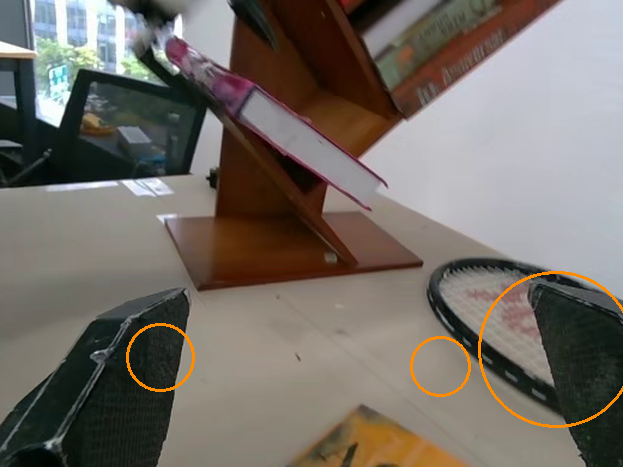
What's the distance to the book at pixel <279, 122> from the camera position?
36.6 cm.

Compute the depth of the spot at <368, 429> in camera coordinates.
32.9 cm.

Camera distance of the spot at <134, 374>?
7.5 cm.

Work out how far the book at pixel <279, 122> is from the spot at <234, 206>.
27.4 cm.

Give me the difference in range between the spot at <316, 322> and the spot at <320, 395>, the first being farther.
9.2 cm.

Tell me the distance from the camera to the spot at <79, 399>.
6.1 cm.

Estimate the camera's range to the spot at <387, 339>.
45.1 cm.

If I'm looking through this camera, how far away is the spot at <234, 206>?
62.4 cm.

